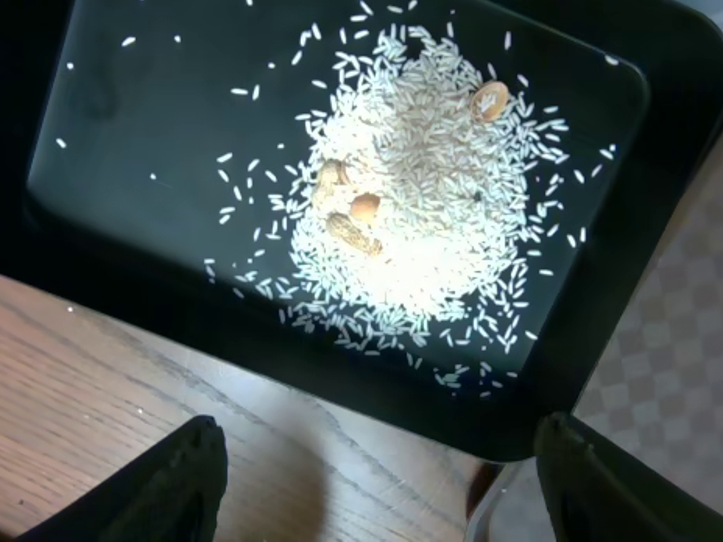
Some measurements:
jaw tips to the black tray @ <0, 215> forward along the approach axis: 5.4in.
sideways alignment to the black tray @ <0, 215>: Left 6.6in.
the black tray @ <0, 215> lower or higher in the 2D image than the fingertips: Higher.
